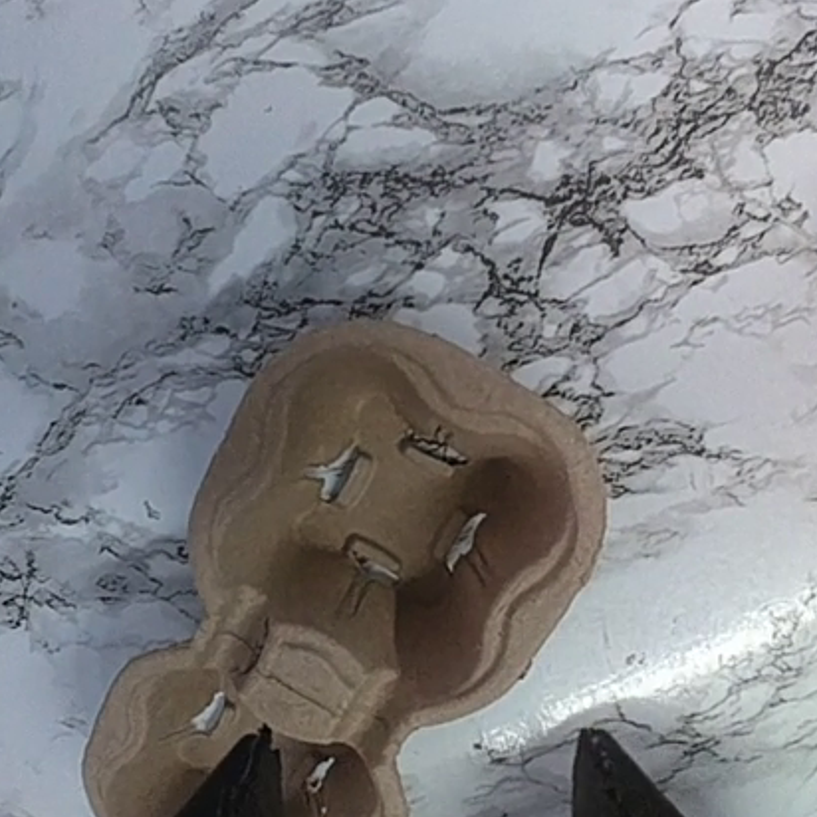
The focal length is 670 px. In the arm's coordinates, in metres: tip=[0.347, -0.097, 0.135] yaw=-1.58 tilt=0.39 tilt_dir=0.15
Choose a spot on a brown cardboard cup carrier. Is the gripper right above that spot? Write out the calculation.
Brown cardboard cup carrier: at (367, 583)
Where the gripper would land: (451, 563)
Offset right in the image ≈ -0.027 m
Offset up in the image ≈ -0.006 m
Image right, in the arm's axes = (cos(yaw), sin(yaw)) = (cos(-1.58), sin(-1.58)) = (-0.009, -1.000)
Image up, in the arm's axes = (-sin(yaw), cos(yaw)) = (1.000, -0.009)
Move = offset right * image right + offset up * image up = -0.027 * (-0.009, -1.000) + (-0.006) * (1.000, -0.009) = (-0.006, 0.027) m
New position = tip + move = (0.347, -0.097) + (-0.006, 0.027) = (0.341, -0.070) m
Length of the move = sqrt((-0.006)^2 + 0.027^2) = 0.028 m
Lined up (within 0.02 m)? 0.028 >= 0.02, so no
